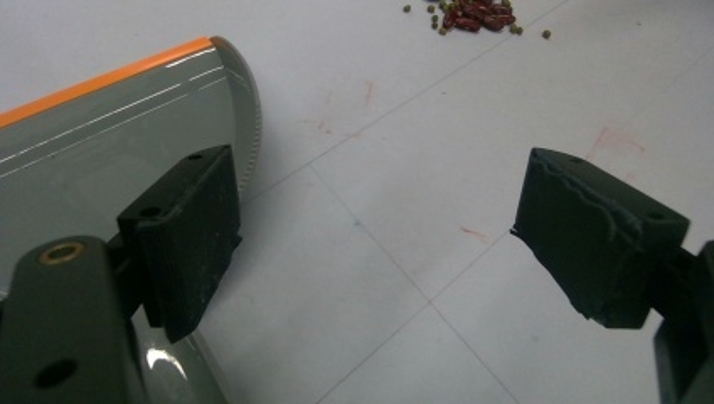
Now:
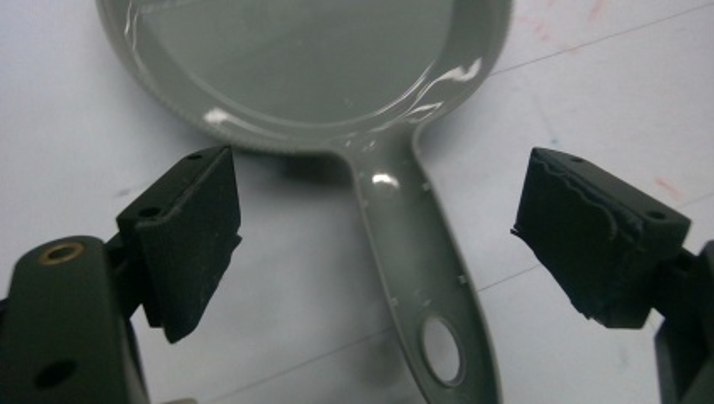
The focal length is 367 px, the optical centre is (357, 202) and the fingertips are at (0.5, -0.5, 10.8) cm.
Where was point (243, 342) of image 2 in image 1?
out of view
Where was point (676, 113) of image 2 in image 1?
[460, 163]
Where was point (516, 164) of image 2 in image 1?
[325, 257]
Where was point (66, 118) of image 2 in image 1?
out of view
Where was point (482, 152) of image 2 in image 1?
[288, 257]
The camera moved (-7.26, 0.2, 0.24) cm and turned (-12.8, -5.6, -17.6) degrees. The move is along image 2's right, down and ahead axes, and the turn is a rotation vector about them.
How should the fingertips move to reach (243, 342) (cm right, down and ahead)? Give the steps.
Match in image 1: out of view, so can't triangulate
Depth by eye ≈ 14.1 cm
Right of the camera = (x − centre x) × depth / focal length = (243 − 357) × 14.1 / 367 = -4.4 cm
Down from the camera = (y − centre y) × depth / focal length = (342 − 202) × 14.1 / 367 = 5.4 cm
Offset = (right, down, depth) − fingertips = (-4.4, 5.4, 14.1) − (0.5, -0.5, 10.8) = (-4.9, 5.9, 3.3) cm
Between the fingers? no
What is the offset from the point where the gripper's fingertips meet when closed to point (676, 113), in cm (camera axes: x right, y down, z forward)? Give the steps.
Match in image 1: (460, 163)
Lens distortion: small
Corrected for the turn = (460, 163) rotated by (12.8, 5.6, 17.6) degrees = (525, 117)
Parallax in x = 525 − 676 = -151 px
Pixels from centre = 525 − 357 = 168 px
Depth = (focal length × move right − pixels from centre × move ahead) / parallax = (367 × (-7.26) − 168 × 0.24) / (-151) = (-2664.42 − 40.32) / (-151) = -2704.74 / (-151) = 17.9 cm
Right of the camera ≈ 15.7 cm
Down from the camera ≈ -4.4 cm
Offset = (right, down, depth) − fingertips = (15.7, -4.4, 17.9) − (0.5, -0.5, 10.8) = (15.2, -3.9, 7.1) cm
Between the fingers? no
